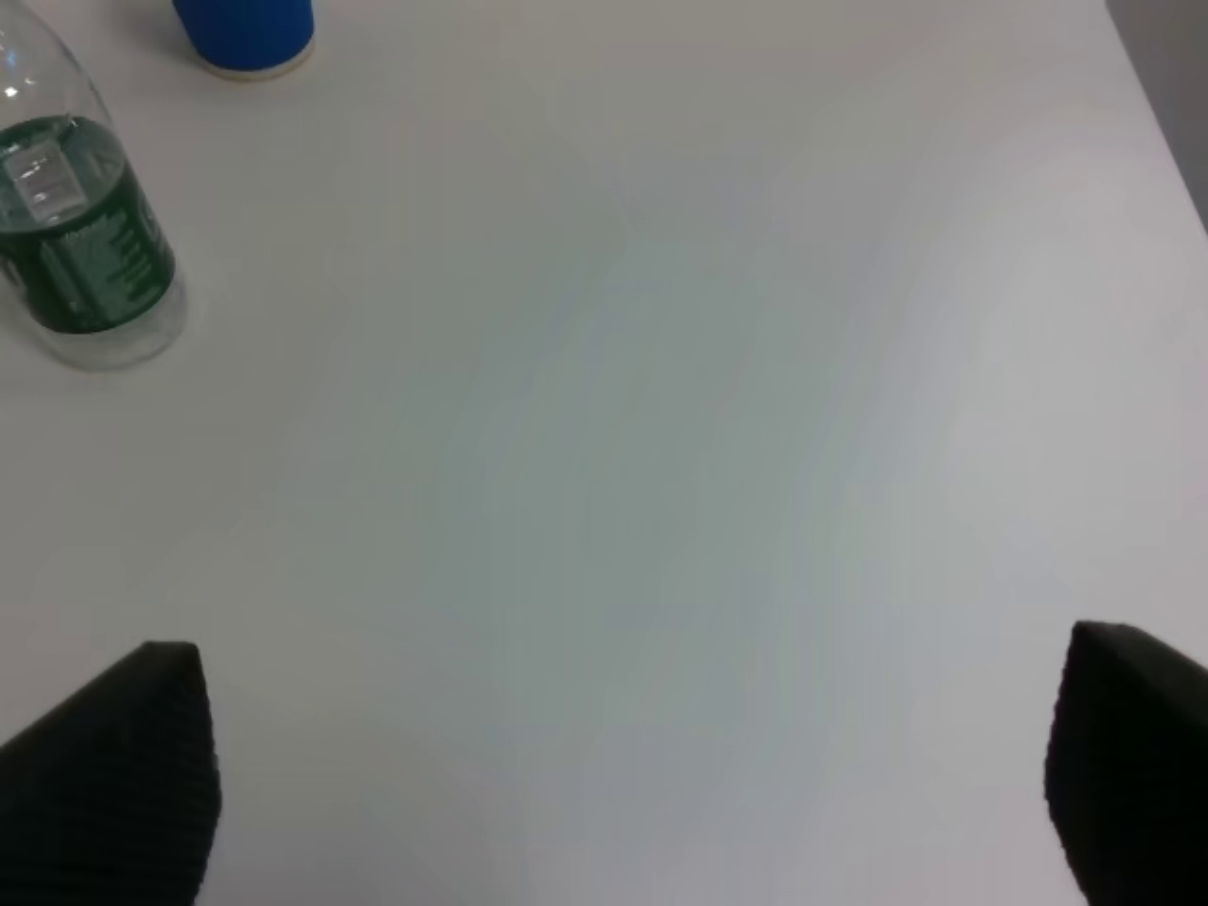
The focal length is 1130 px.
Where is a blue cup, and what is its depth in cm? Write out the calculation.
Pixel: (246, 38)
Endpoints: (191, 40), (312, 40)
Apparent span = 312 - 191 = 121 px
Real span ≈ 5.2 cm
Depth = focal length · real span / apparent span = 1130 · 5.2 / 121 = 48.6 cm
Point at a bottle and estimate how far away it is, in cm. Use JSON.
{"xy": [85, 255], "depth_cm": 38.4}
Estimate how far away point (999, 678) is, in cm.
35.5
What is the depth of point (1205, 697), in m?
0.103
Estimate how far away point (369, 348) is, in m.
0.437
